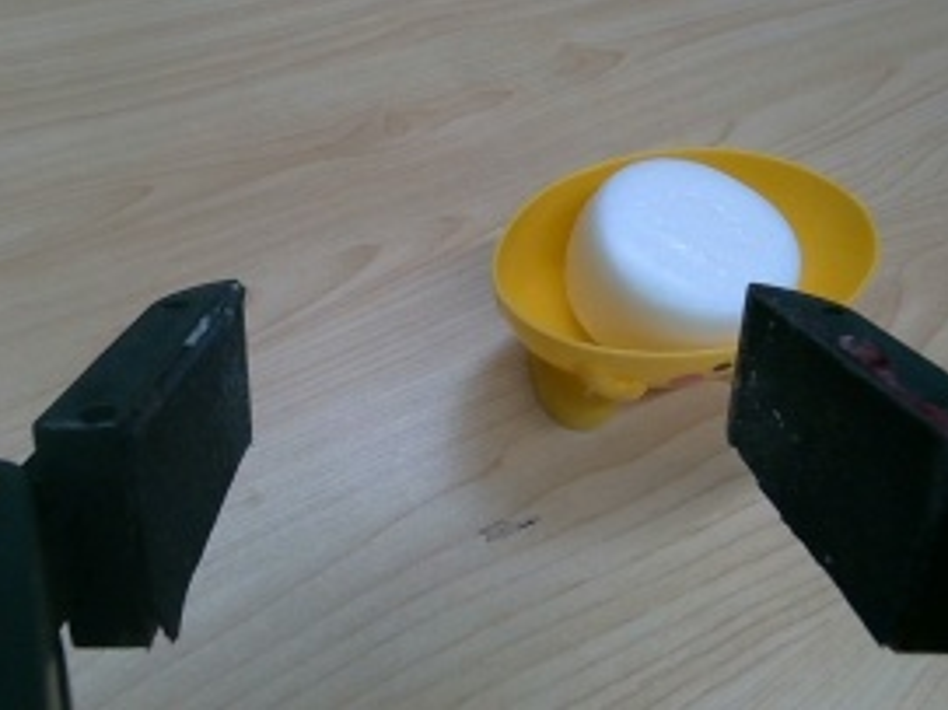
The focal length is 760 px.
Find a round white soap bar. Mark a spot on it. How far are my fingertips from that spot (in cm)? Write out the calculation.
Where the fingertips would meet: at (484, 341), depth ≈ 11.4 cm
Round white soap bar: at (680, 236), depth ≈ 21.8 cm
Forward = object depth - fingertip depth = 21.8 - 11.4 = 10.4 cm
Right of the fingertips ≈ 6.5 cm
Down from the fingertips ≈ -2.3 cm
Total distance = √(forward² + right² + down²) = √(10.4² + 6.5² + (-2.3)²) = 12.5 cm
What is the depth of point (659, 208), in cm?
22.3
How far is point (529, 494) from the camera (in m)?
0.235
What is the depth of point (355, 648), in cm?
20.5
